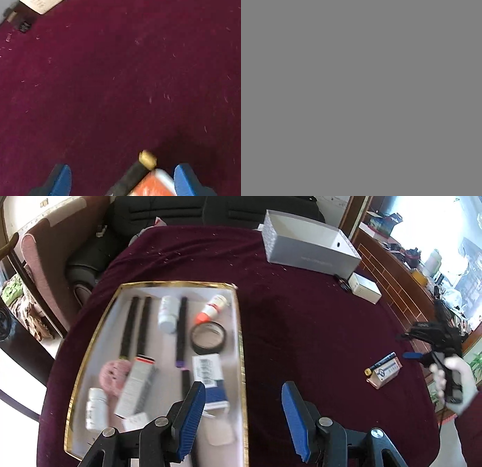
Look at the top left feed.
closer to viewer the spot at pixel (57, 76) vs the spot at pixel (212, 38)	The spot at pixel (212, 38).
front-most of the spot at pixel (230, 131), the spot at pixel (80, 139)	The spot at pixel (230, 131).
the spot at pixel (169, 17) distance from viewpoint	0.182 m.
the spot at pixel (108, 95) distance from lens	0.191 m.
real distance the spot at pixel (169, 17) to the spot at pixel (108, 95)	0.089 m.
